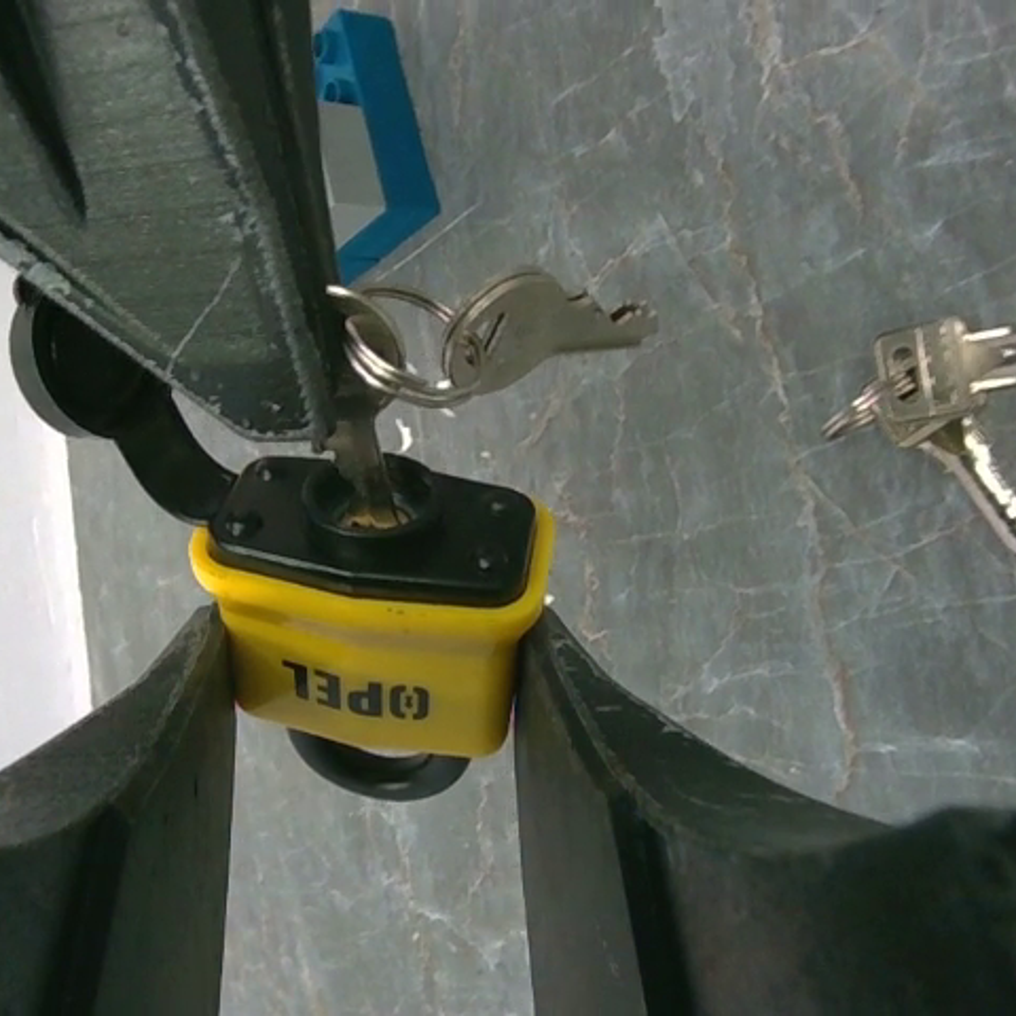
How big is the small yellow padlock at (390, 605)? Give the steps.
Actual span ≈ 4.6 cm
Edge pixels: (191, 548), (514, 642)
Span in pixels = sqrt((514 - 191)^2 + (642 - 548)^2) = 336 px
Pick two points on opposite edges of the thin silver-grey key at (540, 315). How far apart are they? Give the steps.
Actual span ≈ 1.2 cm
Edge pixels: (525, 270), (553, 354)
Span in pixels = sqrt((553 - 525)^2 + (354 - 270)^2) = 89 px
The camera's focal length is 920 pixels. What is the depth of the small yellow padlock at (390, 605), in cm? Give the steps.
Distance = focal length * actual span / span in pixels = 920 * 4.6 / 336 = 12.6 cm
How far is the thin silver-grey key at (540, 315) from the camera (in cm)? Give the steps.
Distance = focal length * actual span / span in pixels = 920 * 1.2 / 89 = 12.4 cm
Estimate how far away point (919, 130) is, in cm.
16.5
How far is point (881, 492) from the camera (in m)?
0.180
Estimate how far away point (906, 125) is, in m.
0.167
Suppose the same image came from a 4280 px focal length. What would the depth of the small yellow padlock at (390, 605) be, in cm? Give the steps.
Distance = focal length * actual span / span in pixels = 4280 * 4.6 / 336 = 58.6 cm
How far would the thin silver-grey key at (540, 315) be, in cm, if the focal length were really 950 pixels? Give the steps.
Distance = focal length * actual span / span in pixels = 950 * 1.2 / 89 = 12.8 cm
